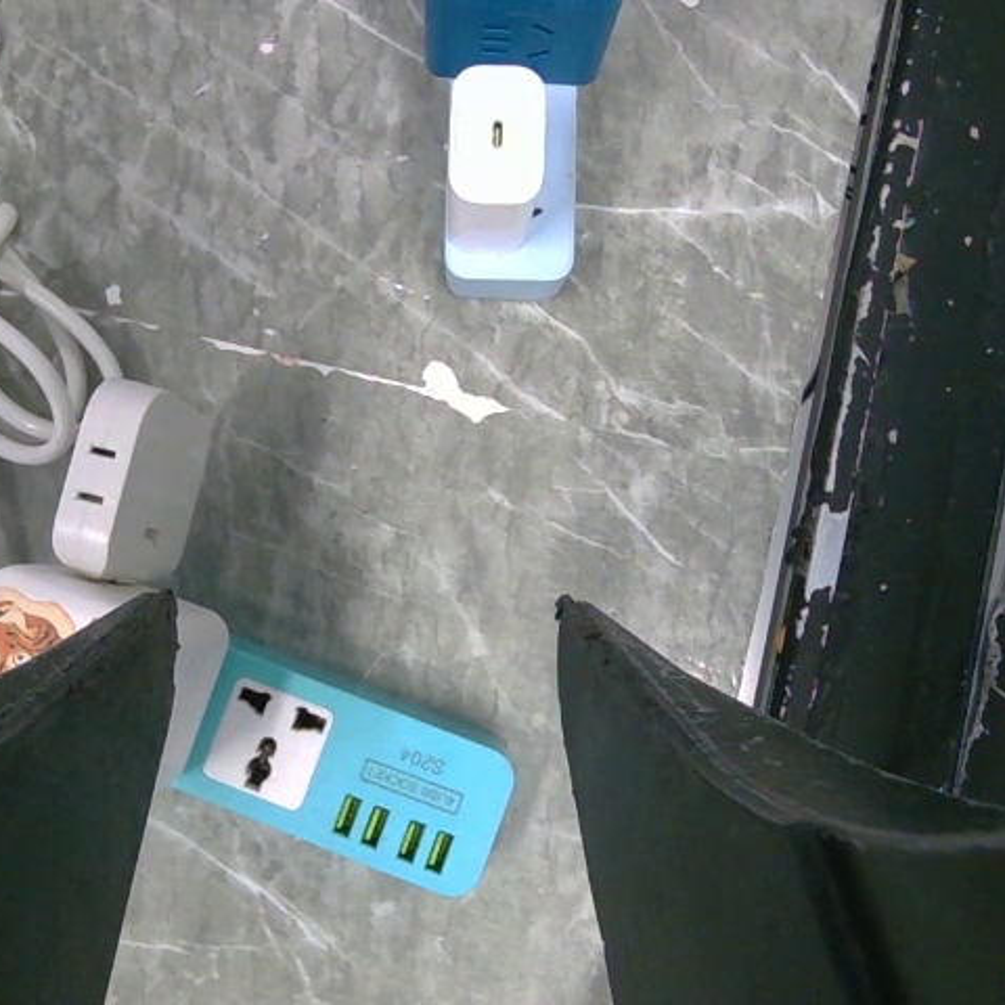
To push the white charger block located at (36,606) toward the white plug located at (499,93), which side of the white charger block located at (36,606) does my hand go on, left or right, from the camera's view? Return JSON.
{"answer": "left"}

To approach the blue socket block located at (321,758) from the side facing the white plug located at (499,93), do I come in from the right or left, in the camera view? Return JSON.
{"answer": "right"}

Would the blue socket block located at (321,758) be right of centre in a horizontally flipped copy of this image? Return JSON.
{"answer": "yes"}

